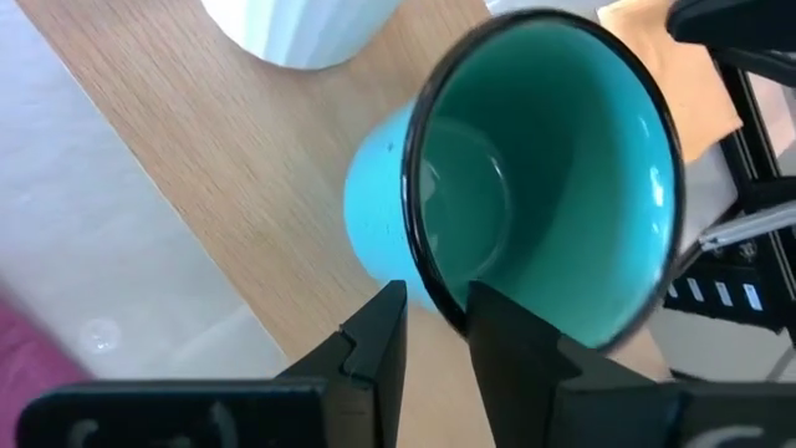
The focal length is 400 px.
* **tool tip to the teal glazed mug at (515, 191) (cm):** 11
